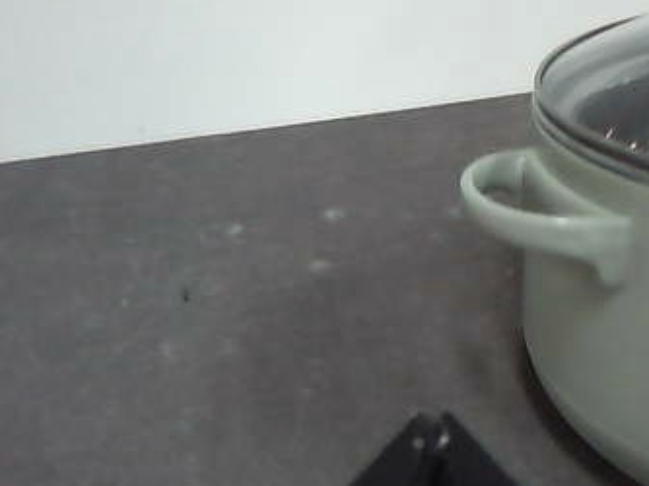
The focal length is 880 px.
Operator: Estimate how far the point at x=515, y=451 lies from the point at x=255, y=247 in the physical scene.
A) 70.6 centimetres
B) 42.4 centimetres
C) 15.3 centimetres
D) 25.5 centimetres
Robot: D)
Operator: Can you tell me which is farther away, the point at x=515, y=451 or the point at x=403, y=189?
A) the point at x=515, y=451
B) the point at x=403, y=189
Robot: B)
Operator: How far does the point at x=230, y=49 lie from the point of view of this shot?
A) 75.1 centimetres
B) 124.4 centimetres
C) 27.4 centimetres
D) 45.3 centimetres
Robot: A)
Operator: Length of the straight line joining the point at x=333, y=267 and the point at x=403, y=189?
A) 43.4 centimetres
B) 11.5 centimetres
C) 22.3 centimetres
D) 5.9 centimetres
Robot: B)
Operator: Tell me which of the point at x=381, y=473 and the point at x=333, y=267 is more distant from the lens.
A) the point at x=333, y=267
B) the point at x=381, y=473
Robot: A)
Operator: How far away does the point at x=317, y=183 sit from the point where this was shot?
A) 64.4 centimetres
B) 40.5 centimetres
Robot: A)
